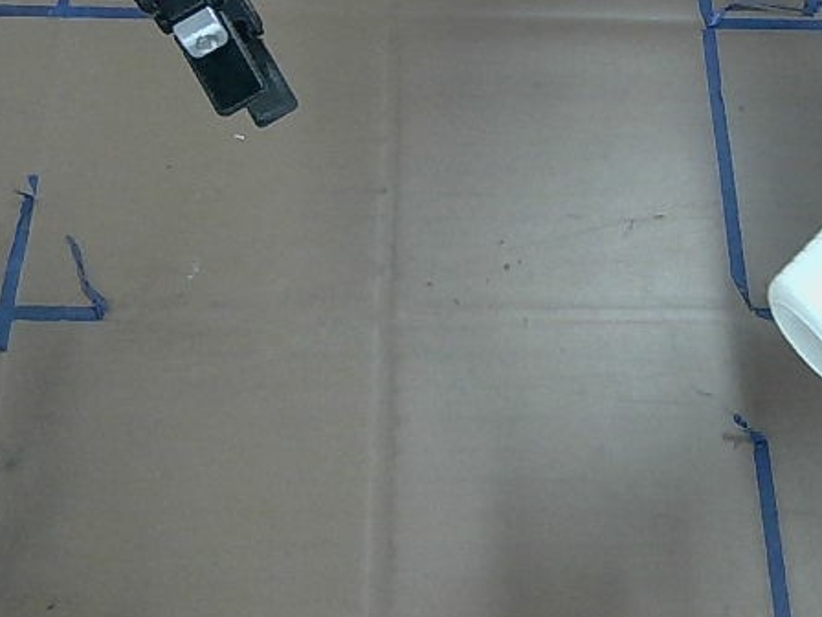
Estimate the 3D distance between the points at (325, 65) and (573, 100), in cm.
18.5
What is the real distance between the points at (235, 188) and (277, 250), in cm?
5.9
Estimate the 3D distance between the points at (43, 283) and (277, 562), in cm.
24.7
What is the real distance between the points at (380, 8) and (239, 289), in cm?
24.8
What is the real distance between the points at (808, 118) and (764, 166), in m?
0.05
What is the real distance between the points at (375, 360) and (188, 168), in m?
0.20
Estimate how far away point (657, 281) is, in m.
0.87
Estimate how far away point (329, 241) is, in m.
0.88
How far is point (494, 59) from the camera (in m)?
0.95
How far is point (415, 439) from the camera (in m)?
0.81
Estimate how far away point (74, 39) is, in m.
0.95
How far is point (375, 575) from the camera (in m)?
0.77
